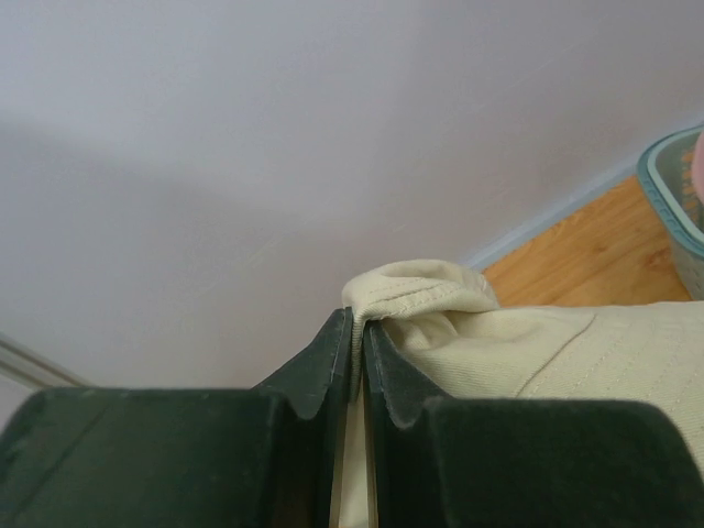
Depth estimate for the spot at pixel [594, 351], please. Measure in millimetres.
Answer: 137 millimetres
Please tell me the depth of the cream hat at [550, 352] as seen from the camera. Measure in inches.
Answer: 5.4 inches
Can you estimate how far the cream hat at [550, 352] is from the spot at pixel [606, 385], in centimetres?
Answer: 1.8 centimetres
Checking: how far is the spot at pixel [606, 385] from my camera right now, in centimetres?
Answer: 13.0 centimetres
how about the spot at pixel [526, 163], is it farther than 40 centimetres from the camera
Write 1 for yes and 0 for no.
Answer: 1
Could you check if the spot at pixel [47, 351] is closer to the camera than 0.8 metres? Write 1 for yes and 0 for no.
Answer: 1
